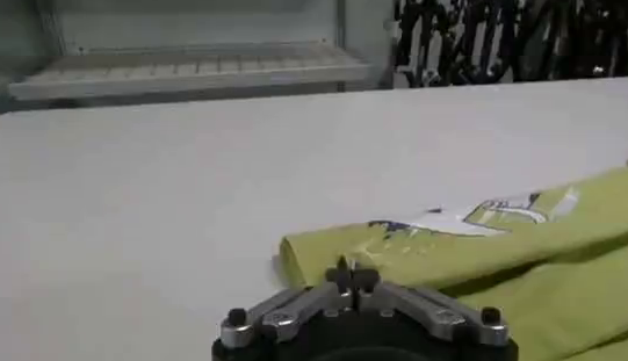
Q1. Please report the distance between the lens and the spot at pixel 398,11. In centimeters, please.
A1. The camera sees the spot at pixel 398,11 at a depth of 93 cm.

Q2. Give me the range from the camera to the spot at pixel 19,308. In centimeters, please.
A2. From where the picture was taken, the spot at pixel 19,308 is about 24 cm away.

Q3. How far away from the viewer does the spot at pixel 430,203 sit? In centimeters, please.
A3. From the lens, the spot at pixel 430,203 is about 34 cm away.

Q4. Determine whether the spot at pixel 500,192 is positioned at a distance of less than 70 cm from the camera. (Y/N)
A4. Y

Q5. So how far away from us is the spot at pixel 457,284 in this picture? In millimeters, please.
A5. The distance from the camera to the spot at pixel 457,284 is 246 mm.

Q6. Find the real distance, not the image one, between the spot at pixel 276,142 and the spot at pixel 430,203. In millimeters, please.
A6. The Euclidean distance from the spot at pixel 276,142 to the spot at pixel 430,203 measures 207 mm.

